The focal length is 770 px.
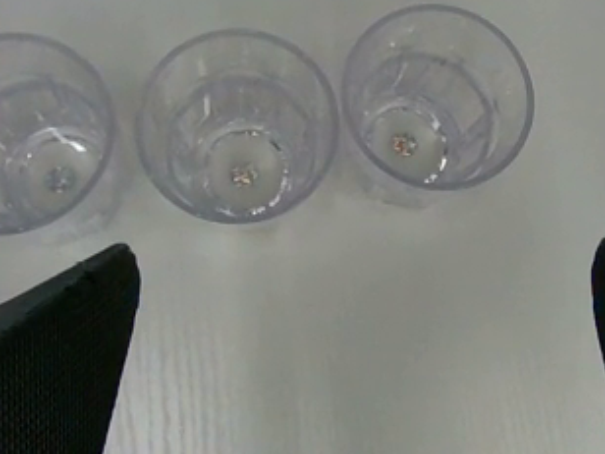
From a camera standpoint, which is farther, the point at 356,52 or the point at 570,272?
the point at 570,272

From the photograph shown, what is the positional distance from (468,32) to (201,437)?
228 mm

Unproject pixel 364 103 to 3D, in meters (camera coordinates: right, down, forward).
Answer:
(0.032, -0.064, 0.391)

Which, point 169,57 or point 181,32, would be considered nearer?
point 169,57

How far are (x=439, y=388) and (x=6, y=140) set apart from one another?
0.249m

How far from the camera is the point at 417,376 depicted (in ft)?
1.275

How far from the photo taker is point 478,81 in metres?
0.362

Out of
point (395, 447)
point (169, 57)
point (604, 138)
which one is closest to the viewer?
point (169, 57)

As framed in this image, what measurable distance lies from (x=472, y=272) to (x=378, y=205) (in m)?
0.060

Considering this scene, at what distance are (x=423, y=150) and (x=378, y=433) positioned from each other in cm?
14.6

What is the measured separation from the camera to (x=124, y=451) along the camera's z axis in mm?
379

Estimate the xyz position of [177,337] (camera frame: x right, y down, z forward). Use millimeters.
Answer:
(-60, 53, 388)

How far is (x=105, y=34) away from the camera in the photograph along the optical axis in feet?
1.357

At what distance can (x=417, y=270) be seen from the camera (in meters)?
0.397

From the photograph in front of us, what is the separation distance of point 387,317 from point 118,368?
0.852 ft

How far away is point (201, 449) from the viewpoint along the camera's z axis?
38.0cm

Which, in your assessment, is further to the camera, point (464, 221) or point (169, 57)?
point (464, 221)

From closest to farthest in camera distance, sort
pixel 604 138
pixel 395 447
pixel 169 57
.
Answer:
1. pixel 169 57
2. pixel 395 447
3. pixel 604 138

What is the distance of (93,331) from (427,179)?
0.296 meters

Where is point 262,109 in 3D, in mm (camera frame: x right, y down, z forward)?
(-20, -61, 393)

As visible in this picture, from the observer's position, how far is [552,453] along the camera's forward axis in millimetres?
384

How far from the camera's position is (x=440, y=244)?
400mm

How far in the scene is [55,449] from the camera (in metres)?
0.117
